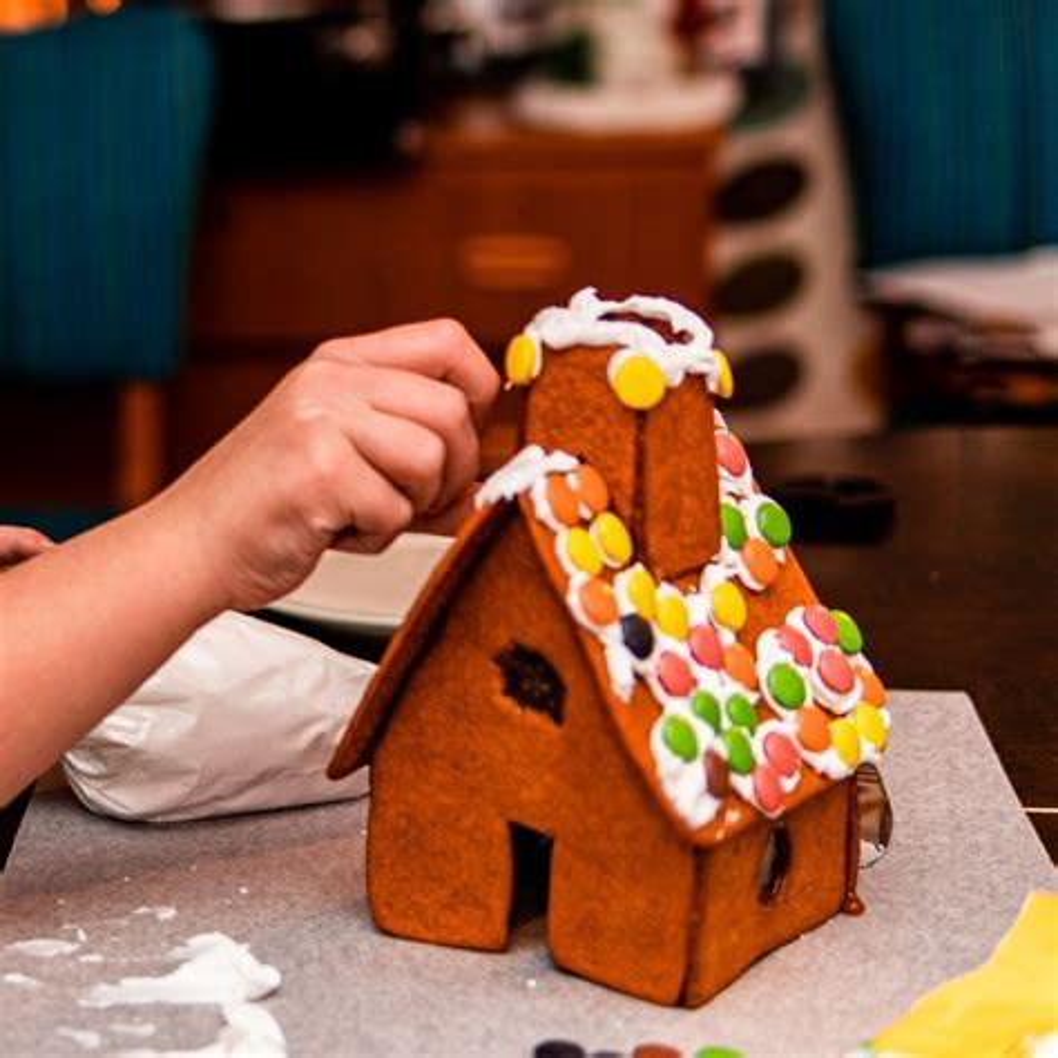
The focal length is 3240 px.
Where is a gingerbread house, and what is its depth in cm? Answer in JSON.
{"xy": [619, 686], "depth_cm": 94.7}
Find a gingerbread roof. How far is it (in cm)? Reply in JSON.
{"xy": [679, 639], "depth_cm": 96.6}
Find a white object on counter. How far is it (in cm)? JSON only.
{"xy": [224, 728], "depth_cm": 112.0}
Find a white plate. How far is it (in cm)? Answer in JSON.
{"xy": [367, 585], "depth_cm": 135.4}
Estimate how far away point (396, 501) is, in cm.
100.0
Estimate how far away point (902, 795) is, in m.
1.127
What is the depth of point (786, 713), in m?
0.985
